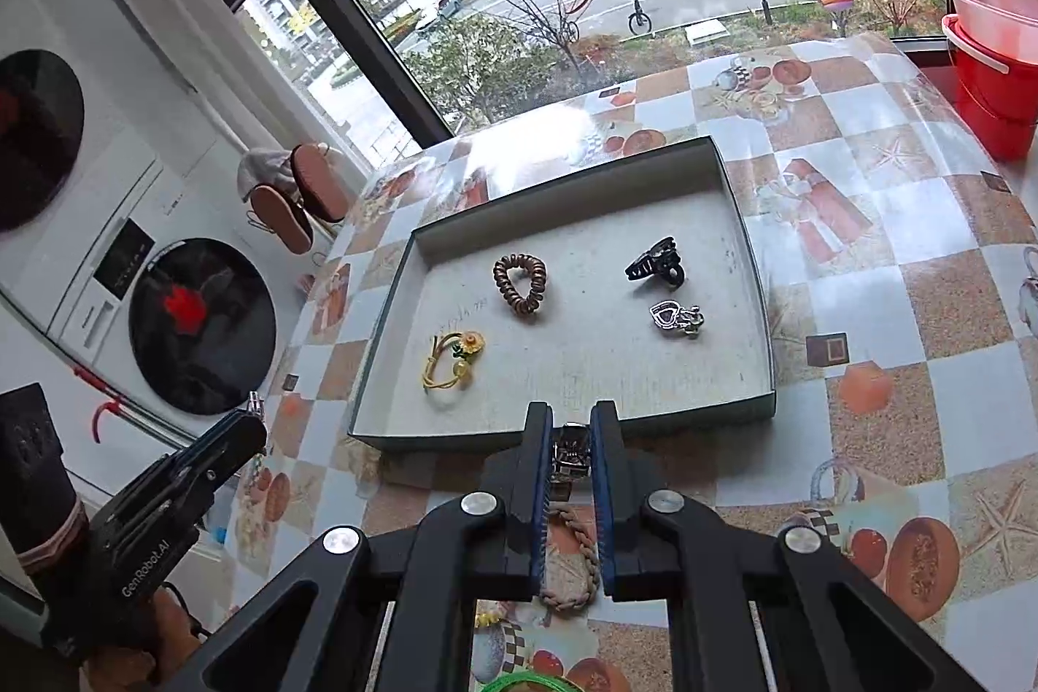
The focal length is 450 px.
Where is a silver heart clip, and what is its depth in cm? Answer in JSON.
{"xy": [675, 317], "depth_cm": 26.7}
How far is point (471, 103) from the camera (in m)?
1.307
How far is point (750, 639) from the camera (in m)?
0.042
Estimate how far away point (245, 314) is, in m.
1.097
